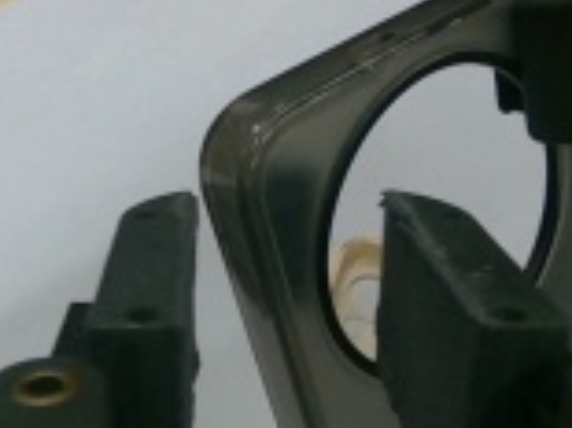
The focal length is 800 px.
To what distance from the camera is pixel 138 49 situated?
1.295 feet

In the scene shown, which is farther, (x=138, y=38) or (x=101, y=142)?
(x=138, y=38)

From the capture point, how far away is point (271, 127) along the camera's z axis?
10.3 cm

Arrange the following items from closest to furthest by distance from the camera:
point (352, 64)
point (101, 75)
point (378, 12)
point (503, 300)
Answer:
point (503, 300) < point (352, 64) < point (101, 75) < point (378, 12)

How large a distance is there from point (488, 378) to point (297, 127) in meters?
0.04

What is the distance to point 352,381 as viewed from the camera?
120 mm

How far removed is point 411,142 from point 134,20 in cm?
15.7

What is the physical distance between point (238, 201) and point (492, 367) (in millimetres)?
41

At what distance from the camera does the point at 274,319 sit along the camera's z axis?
4.39 inches

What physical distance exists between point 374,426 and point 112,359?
65 millimetres

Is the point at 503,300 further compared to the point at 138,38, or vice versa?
the point at 138,38

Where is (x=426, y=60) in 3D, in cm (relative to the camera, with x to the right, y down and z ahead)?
(2.0, -2.2, 11.7)

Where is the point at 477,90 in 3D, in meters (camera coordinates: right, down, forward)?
(0.095, -0.062, 0.408)

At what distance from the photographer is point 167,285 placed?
82 millimetres

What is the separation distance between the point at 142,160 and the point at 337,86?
0.25m

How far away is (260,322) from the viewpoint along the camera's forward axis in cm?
11.3

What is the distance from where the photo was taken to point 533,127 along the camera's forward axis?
13.1 cm

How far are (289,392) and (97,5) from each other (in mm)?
342

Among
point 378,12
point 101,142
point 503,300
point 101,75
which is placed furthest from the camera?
point 378,12

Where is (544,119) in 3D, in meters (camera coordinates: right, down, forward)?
(0.040, -0.015, 0.129)

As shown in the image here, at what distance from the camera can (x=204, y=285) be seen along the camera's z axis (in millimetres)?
302

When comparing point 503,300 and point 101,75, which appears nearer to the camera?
point 503,300

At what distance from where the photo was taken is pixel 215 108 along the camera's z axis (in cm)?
37.2
